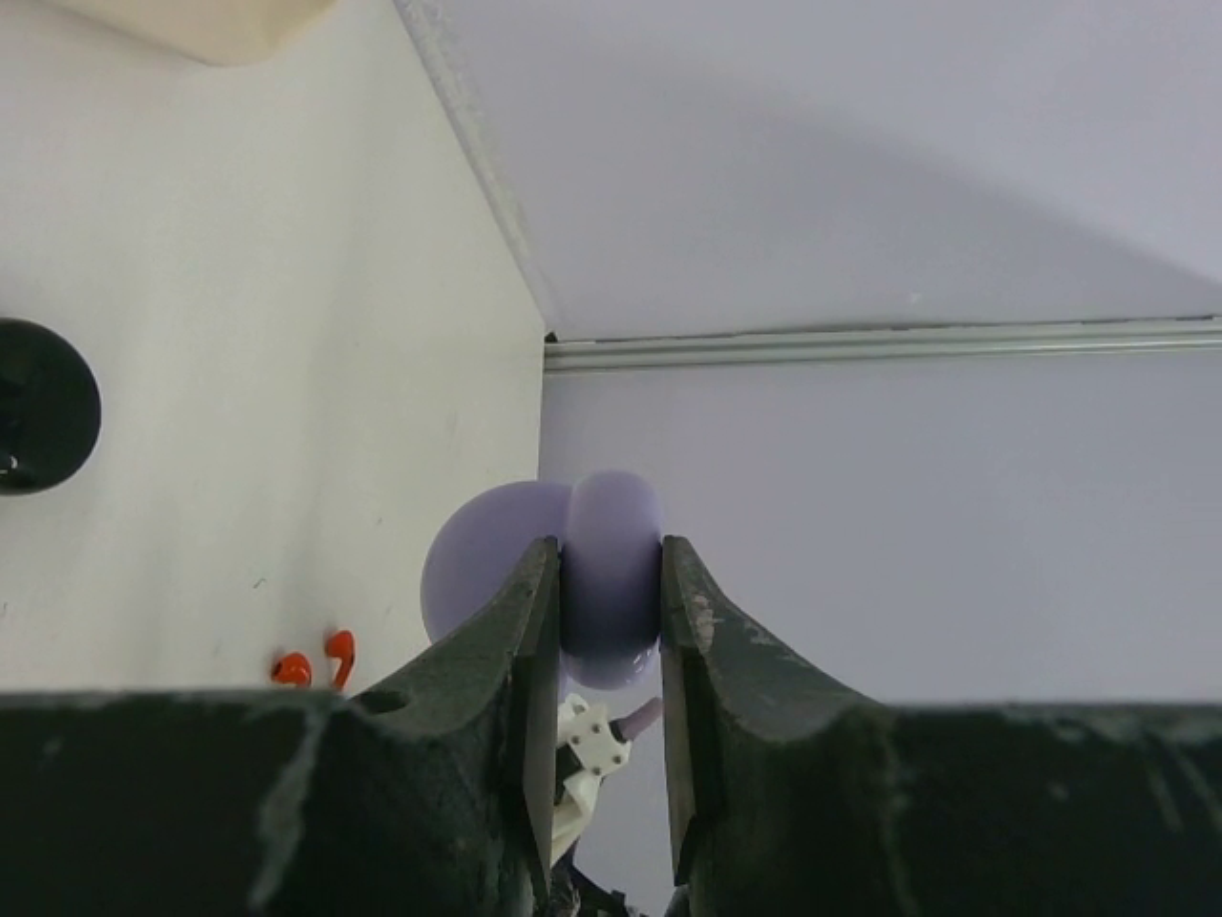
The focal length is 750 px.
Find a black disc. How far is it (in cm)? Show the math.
Pixel: (48, 386)
Endpoints: (50, 331), (50, 486)
Size in pixels = 486 - 331 = 155 px
Physical size ≈ 4.4 cm
Depth = focal length × physical size / size in pixels = 750 × 4.4 / 155 = 21.3 cm
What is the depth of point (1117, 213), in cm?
69.5
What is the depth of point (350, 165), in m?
0.43
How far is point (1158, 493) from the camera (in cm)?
83.4
